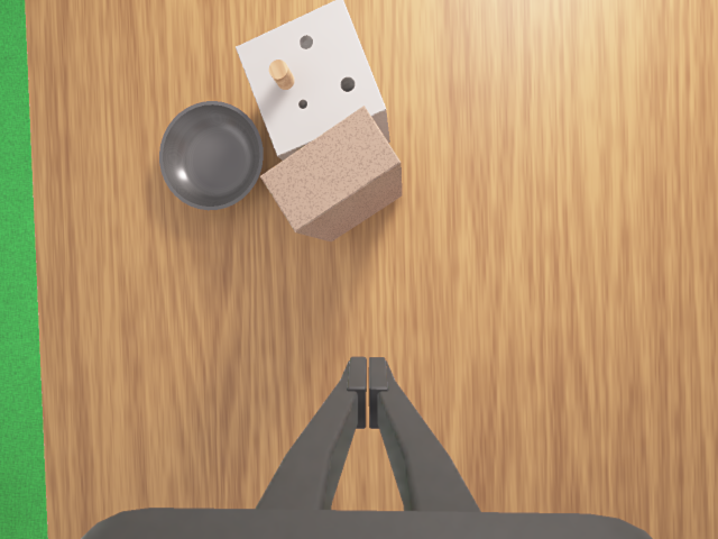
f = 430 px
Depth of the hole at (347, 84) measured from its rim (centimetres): 2 centimetres
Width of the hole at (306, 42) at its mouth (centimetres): 1 centimetre
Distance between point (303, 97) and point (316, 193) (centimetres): 8 centimetres
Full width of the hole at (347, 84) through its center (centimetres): 1 centimetre
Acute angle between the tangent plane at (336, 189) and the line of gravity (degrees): 90 deg
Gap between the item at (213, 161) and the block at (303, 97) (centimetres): 2 centimetres
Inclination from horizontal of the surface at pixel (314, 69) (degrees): 0 deg
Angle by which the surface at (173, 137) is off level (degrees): 53 deg
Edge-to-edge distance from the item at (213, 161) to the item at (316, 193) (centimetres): 4 centimetres
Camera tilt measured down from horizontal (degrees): 84 deg
